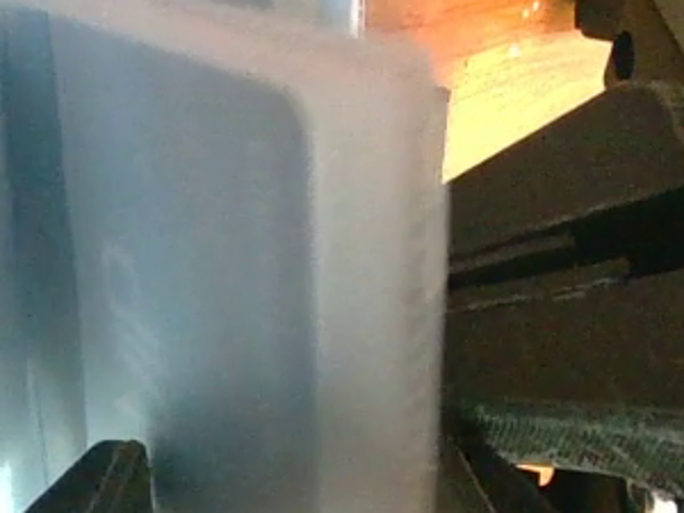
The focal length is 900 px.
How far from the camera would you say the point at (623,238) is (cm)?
I'd say 10 centimeters.
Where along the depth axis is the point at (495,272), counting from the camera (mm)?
About 104 millimeters.
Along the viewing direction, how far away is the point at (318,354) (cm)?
Depth: 8 centimeters.
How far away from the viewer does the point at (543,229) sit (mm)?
I'd estimate 102 millimeters.
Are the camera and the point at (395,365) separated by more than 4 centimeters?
yes
